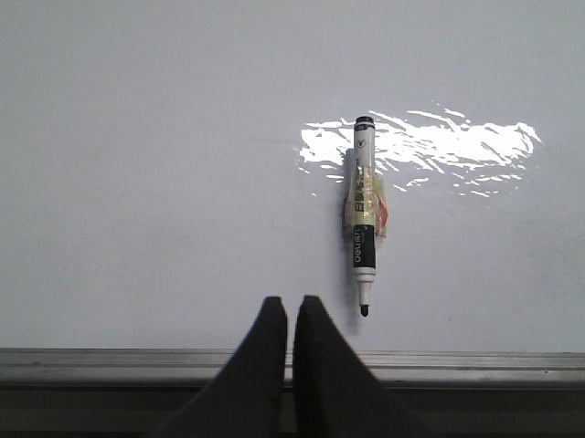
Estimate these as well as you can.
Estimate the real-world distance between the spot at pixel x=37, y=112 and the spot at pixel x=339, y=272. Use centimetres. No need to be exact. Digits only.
25
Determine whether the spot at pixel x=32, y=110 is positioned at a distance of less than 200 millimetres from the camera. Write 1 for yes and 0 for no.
0
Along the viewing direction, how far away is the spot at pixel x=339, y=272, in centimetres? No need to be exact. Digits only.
31
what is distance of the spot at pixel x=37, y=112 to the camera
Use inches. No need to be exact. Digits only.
13
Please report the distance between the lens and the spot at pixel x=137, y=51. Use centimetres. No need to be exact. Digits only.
36
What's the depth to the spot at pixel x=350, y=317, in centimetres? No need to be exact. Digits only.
30
